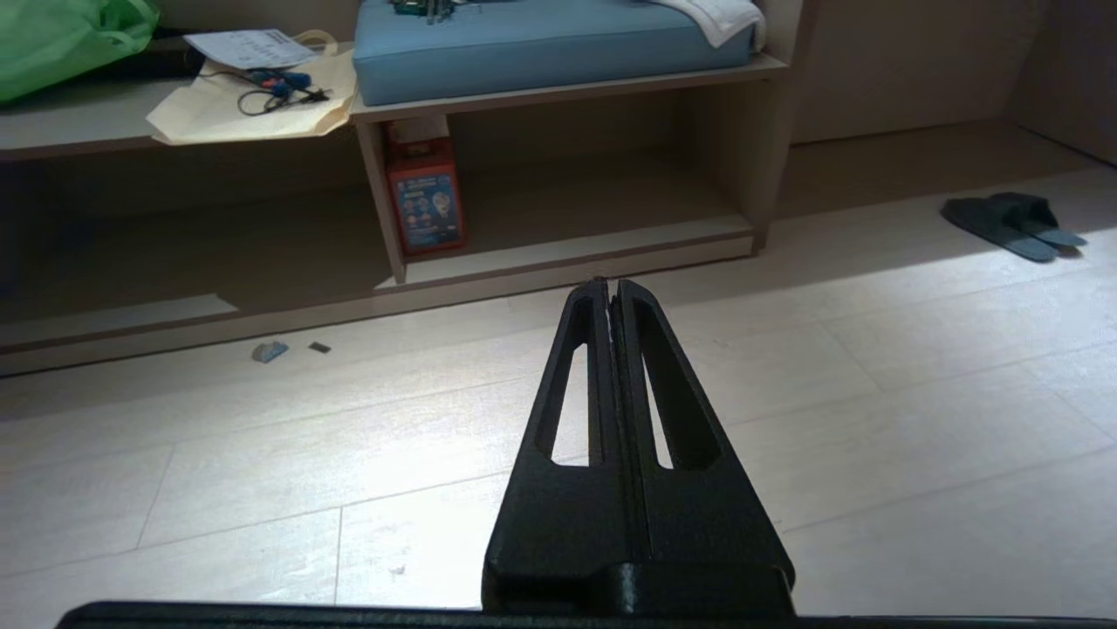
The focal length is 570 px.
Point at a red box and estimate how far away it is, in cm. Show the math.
Location: (421, 167)
Edges: (416, 143), (434, 250)
Size in pixels = √((434 − 416)² + (250 − 143)²) = 109 px
Actual size ≈ 22.4 cm
Depth = focal length × actual size / size in pixels = 570 × 22.4 / 109 = 117.1 cm
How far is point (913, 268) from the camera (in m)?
1.283
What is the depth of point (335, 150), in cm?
141.6
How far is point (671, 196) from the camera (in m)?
1.402
